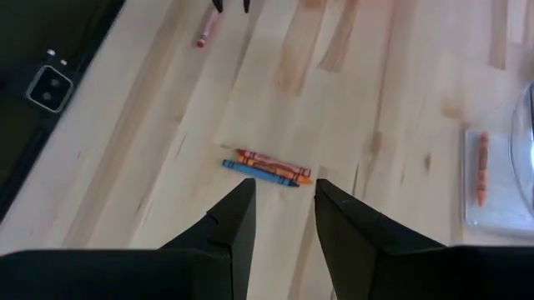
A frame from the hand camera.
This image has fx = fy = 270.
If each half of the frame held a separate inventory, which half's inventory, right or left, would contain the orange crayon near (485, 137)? Right.
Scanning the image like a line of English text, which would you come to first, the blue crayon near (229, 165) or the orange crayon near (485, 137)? The blue crayon.
